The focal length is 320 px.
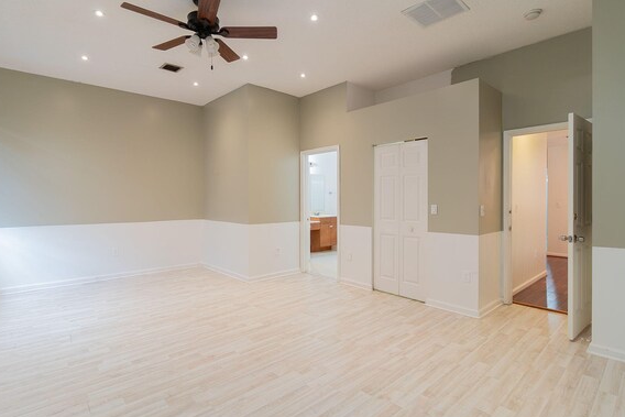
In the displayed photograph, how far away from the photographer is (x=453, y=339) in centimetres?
314

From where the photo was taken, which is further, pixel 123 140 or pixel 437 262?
pixel 123 140

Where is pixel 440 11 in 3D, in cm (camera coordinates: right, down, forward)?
(125, -194, 311)

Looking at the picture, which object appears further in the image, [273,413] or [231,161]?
[231,161]

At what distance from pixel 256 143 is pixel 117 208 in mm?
2654

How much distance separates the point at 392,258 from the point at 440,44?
2805mm

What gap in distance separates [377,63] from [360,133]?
1006 millimetres

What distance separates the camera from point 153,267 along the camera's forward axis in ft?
18.7

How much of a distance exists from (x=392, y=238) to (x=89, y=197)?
4.83 metres

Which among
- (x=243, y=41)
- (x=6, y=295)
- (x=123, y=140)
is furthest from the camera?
(x=123, y=140)

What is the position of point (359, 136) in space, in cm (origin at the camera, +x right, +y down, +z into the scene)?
(71, -110, 486)

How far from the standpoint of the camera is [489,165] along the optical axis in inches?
153

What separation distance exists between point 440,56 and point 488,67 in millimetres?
636

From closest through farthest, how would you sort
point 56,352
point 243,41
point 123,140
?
point 56,352 → point 243,41 → point 123,140

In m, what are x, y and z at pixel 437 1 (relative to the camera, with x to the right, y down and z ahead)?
(1.16, -1.94, 2.96)

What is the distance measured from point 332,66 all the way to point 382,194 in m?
1.94

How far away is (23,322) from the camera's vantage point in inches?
134

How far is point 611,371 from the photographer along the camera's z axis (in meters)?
2.60

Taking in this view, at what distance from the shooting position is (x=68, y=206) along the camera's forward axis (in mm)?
4852

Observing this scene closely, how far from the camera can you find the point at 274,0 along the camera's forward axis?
2888mm

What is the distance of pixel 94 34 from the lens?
3.40m

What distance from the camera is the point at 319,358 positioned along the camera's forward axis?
2.74m

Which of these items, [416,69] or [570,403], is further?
[416,69]
